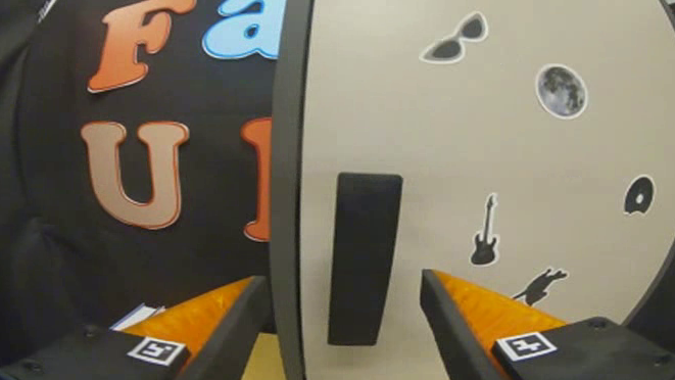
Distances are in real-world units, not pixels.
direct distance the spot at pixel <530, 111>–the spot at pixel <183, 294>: 83.5 cm
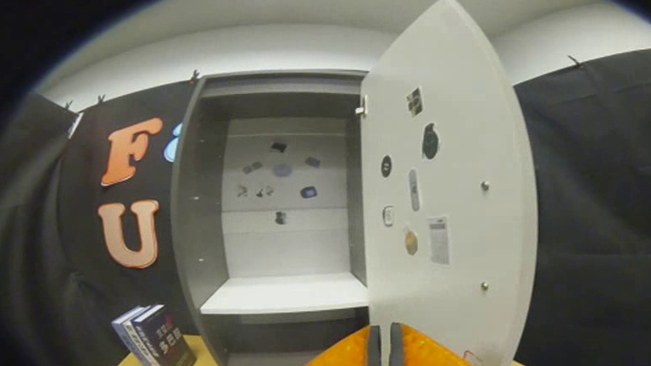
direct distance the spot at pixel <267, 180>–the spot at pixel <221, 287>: 38.0 cm
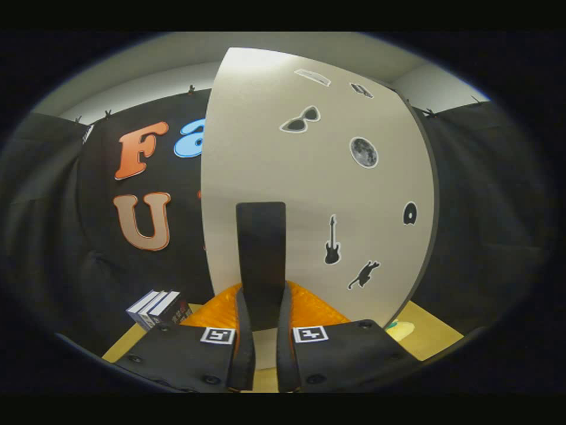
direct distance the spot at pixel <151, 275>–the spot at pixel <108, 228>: 35.8 cm
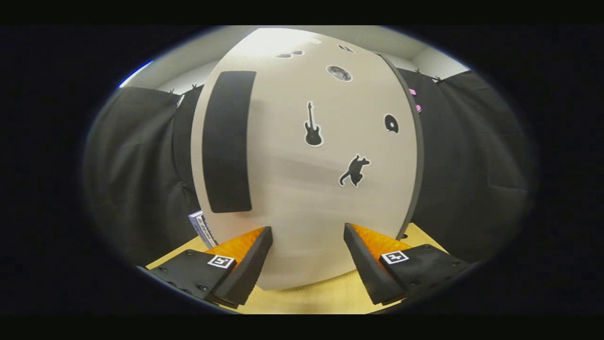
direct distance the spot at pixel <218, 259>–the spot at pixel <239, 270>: 1.5 cm
